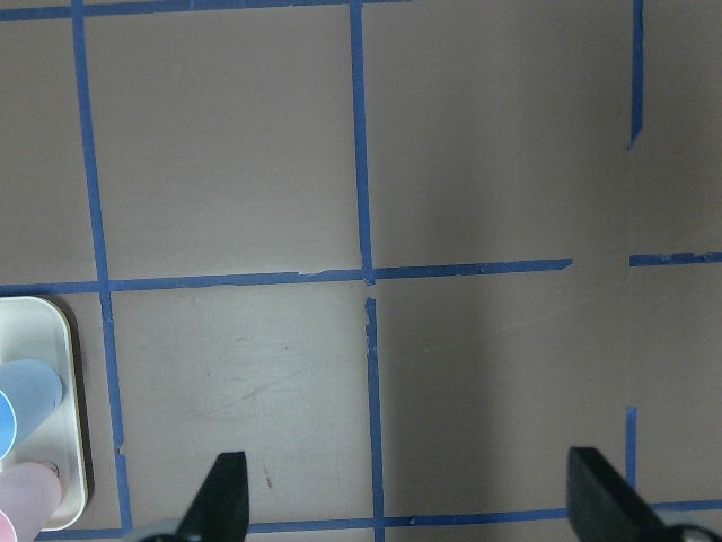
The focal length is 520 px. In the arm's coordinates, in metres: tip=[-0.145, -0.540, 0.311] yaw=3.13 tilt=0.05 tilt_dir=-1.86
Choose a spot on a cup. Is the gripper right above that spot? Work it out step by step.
Cup: pixel (31, 388)
Spot straight below the gripper: (376, 313)
Error right in the picture ≈ -0.287 m
Error up in the picture ≈ -0.049 m
Picture right, in the arm's axes = (cos(yaw), sin(yaw)) = (cos(3.13), sin(3.13)) = (-1.000, 0.012)
Picture up, in the arm's axes = (-sin(yaw), cos(yaw)) = (-0.012, -1.000)
Move = error right * picture right + error up * picture up = -0.287 * (-1.000, 0.012) + (-0.049) * (-0.012, -1.000) = (0.288, 0.046) m
Goal = tip + move = (-0.145, -0.540) + (0.288, 0.046) = (0.143, -0.494) m
Distance to move = sqrt(0.288^2 + 0.046^2) = 0.292 m
Lined up (within 0.02 m)? 0.292 >= 0.02, so no
